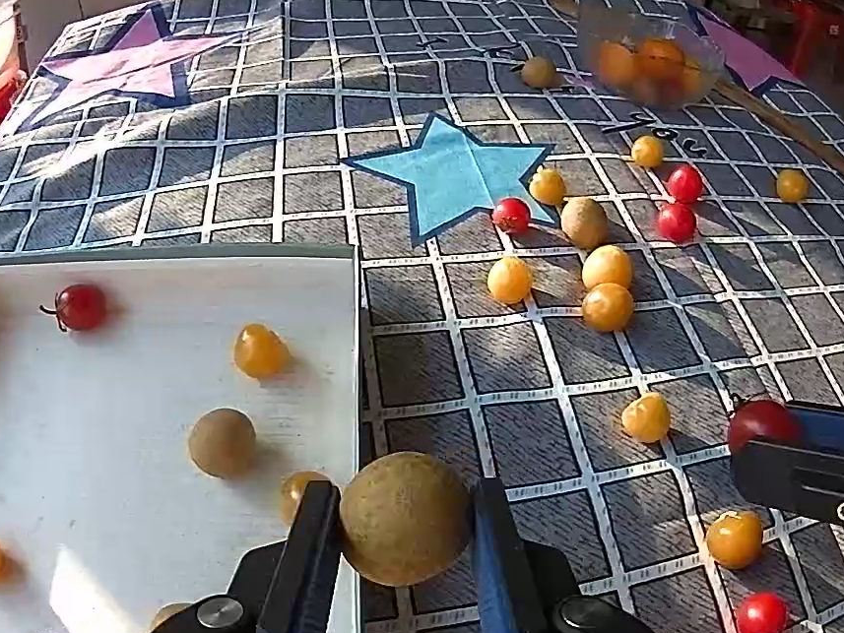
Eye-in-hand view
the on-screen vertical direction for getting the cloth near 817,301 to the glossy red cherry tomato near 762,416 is down
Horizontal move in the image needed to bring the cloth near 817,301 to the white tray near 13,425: left.
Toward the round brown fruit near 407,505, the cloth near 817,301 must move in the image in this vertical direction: down.
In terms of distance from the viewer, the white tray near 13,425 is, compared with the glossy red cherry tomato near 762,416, farther.
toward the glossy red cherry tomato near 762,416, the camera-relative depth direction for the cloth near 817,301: closer
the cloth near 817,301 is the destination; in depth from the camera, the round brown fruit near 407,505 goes farther
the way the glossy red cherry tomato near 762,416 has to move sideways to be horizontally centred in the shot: left.
